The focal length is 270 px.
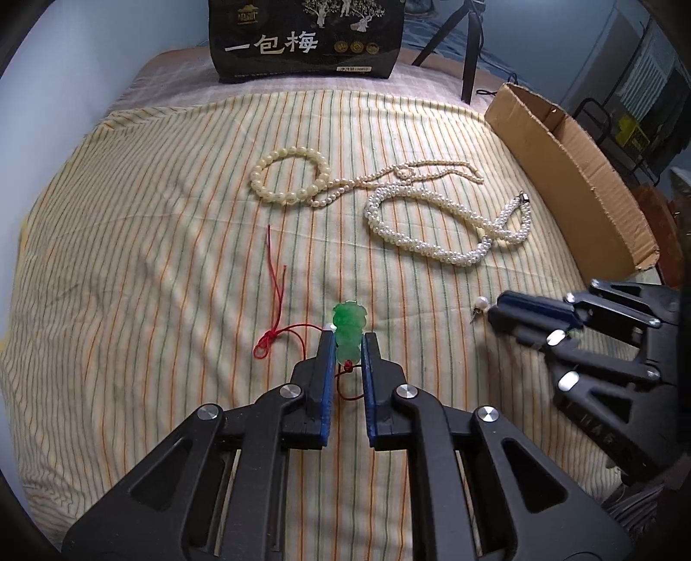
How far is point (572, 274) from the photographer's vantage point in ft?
0.592

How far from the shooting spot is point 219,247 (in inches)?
5.88

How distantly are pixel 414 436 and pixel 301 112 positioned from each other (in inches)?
10.13

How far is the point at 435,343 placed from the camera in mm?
144

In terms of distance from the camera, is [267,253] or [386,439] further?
[267,253]

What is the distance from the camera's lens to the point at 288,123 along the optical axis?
0.207 m

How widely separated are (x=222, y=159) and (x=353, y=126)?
118 mm

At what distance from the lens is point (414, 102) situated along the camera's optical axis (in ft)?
0.828

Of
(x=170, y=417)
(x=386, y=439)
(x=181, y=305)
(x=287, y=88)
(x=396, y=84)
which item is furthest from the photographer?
(x=396, y=84)

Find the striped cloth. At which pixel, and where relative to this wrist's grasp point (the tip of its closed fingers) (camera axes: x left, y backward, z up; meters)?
(151, 258), offset (0.125, -0.007, 0.044)

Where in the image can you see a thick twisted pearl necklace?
(449, 241)

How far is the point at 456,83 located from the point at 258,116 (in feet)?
1.090

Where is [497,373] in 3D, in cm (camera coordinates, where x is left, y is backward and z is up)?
(-9.5, -14.0, -6.3)

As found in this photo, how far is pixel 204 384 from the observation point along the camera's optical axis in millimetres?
116

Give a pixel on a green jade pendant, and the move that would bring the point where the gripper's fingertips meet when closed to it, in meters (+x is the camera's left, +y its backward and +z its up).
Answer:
(349, 322), offset (-0.002, 0.007, 0.012)

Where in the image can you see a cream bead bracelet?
[289,174]

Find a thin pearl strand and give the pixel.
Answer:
(432,168)

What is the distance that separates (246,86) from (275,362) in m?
0.300

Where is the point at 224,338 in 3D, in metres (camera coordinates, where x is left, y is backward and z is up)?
(0.065, -0.128, -0.035)

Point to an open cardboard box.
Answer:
(574, 181)

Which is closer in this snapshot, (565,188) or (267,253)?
(267,253)

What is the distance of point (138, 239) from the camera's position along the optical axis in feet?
0.464

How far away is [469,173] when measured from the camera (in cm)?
21.2
